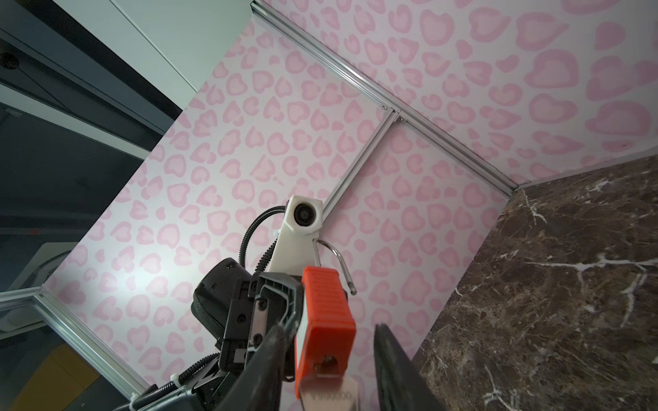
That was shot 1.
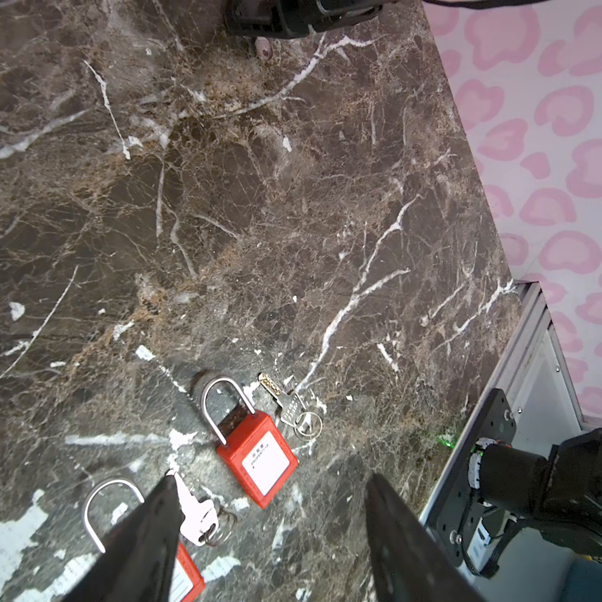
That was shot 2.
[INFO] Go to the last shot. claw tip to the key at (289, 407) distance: 17.4 cm
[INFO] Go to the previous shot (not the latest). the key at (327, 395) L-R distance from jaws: Right: 0.1 cm
